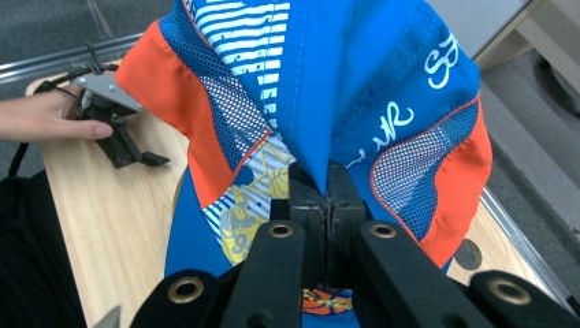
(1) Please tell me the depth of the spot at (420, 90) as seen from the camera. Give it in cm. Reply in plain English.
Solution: In camera coordinates, the spot at (420, 90) has a depth of 13.1 cm.
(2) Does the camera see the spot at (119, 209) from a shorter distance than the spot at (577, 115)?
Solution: Yes.
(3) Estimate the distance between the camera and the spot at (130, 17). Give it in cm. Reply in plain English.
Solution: Relative to the camera, the spot at (130, 17) sits at a depth of 134.1 cm.
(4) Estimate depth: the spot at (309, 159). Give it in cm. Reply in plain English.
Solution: The z-distance from the camera to the spot at (309, 159) is 9.1 cm.
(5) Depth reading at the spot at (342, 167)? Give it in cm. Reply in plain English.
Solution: The image puts the spot at (342, 167) at a depth of 10.8 cm.
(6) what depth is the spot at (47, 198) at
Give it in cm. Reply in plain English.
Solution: The spot at (47, 198) has a depth from the camera of 45.2 cm.
